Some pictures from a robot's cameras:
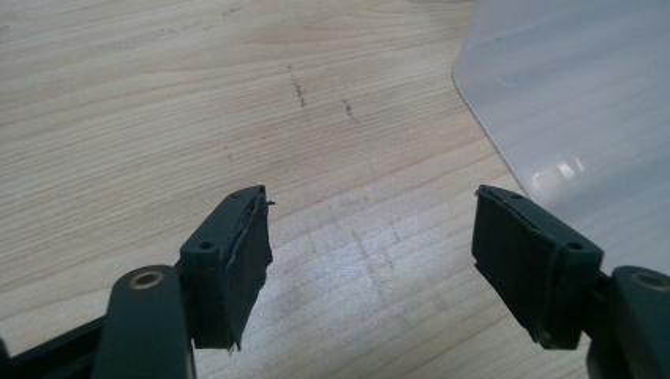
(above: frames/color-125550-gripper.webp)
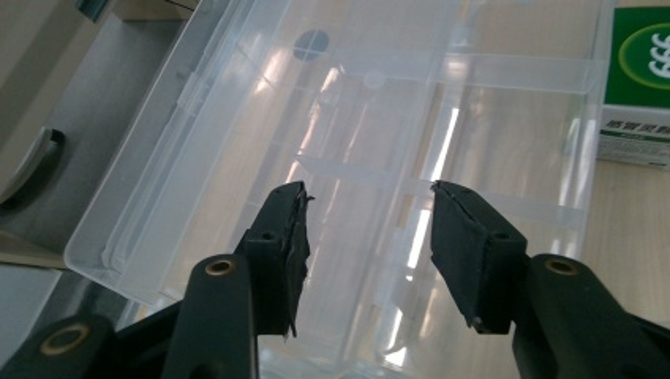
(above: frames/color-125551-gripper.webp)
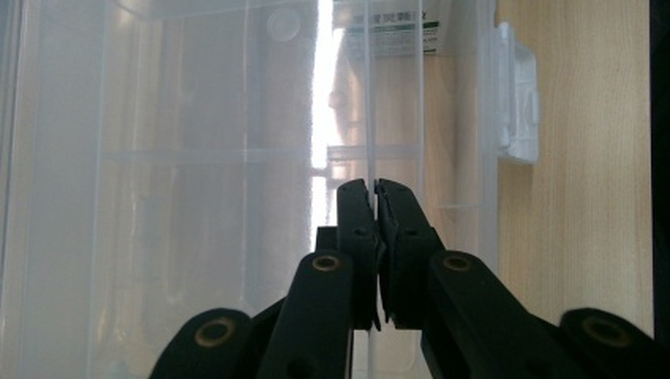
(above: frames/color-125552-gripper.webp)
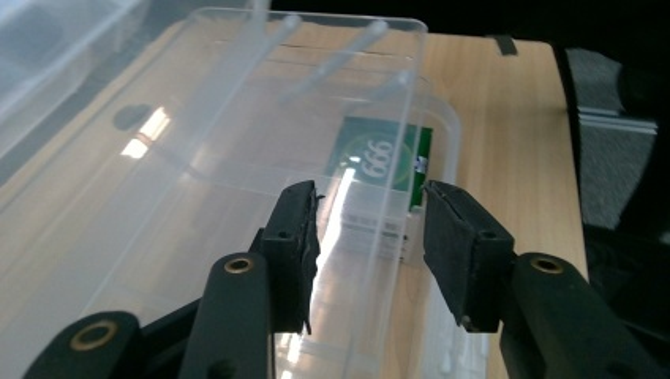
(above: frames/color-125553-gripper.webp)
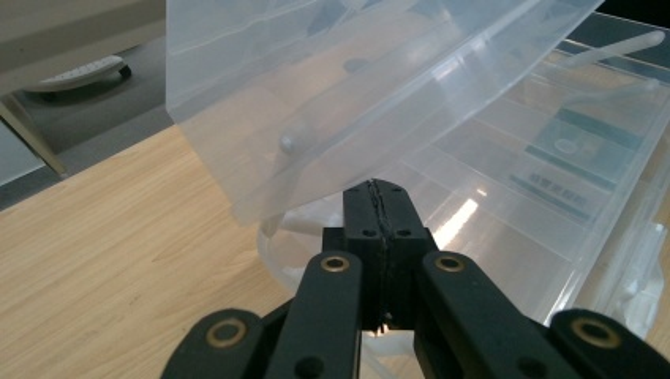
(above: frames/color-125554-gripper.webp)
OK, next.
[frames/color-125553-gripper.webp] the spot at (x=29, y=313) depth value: 29.5 centimetres.
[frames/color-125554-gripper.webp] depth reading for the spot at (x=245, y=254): 32.8 centimetres.
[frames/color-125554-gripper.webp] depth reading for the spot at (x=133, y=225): 35.5 centimetres.
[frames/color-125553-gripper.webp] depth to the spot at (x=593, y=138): 111.2 centimetres.
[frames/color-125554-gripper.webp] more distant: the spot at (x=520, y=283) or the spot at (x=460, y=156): The spot at (x=460, y=156).
